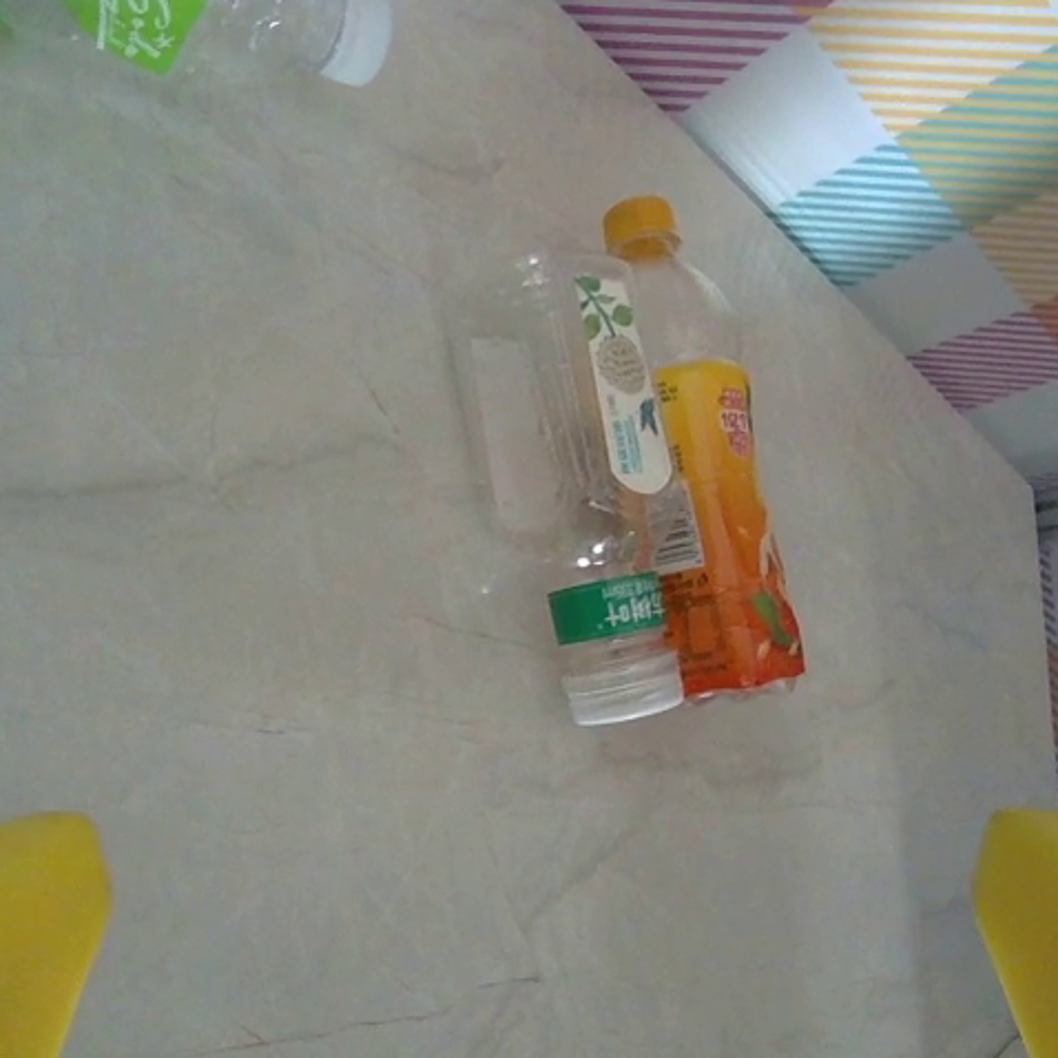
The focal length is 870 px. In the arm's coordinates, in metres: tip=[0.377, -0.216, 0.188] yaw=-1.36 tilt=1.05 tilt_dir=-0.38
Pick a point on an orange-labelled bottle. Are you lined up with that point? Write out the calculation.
Orange-labelled bottle: at (718, 527)
Where the gripper would land if it went straight down: (57, 853)
Offset right in the image ≈ 0.187 m
Offset up in the image ≈ 0.110 m
Image right, in the arm's axes = (cos(yaw), sin(yaw)) = (cos(-1.36), sin(-1.36)) = (0.209, -0.978)
Image up, in the arm's axes = (-sin(yaw), cos(yaw)) = (0.978, 0.209)
Move = offset right × image right + offset up × image up = 0.187 × (0.209, -0.978) + 0.110 × (0.978, 0.209) = (0.147, -0.160) m
Target = tip + move = (0.377, -0.216) + (0.147, -0.160) = (0.524, -0.376) m
Distance to move = √(0.147² + (-0.160)²) = 0.217 m
Lined up (within 0.02 m)? 0.217 ≥ 0.02, so no
